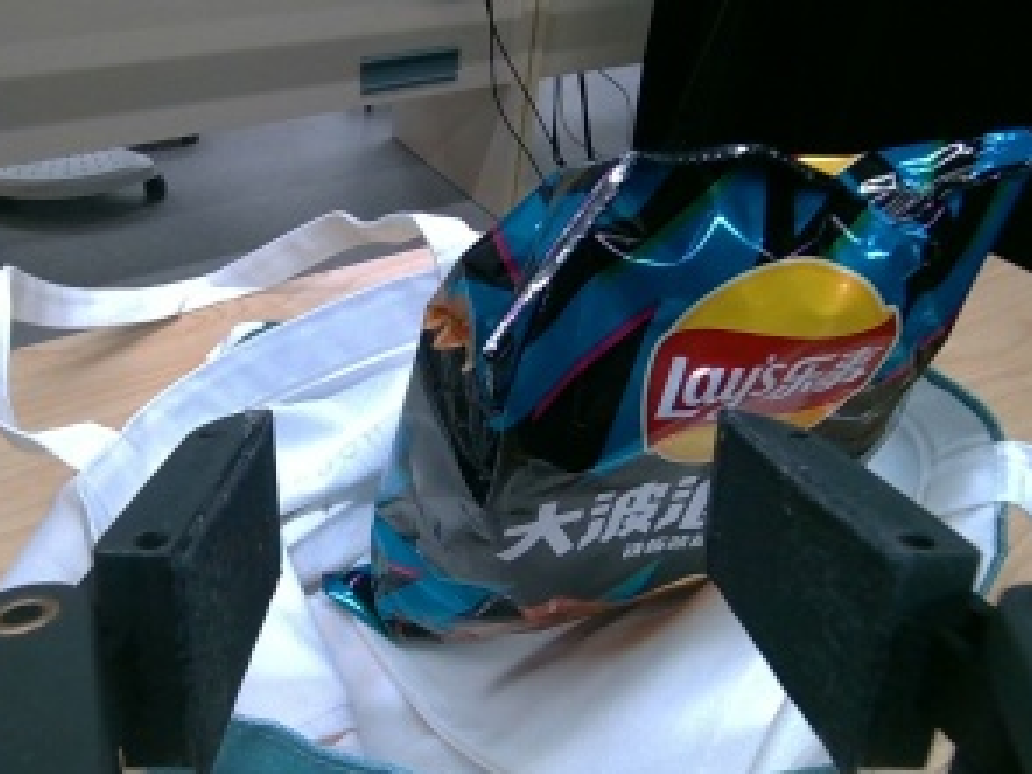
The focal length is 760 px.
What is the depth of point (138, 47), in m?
1.23
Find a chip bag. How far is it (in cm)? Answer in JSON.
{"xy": [694, 285], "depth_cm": 15.5}
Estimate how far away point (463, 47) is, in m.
1.49
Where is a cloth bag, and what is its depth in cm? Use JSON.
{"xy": [610, 726], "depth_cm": 22.7}
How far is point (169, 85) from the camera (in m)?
1.29
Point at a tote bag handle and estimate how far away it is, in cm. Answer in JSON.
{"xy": [8, 295], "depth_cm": 32.1}
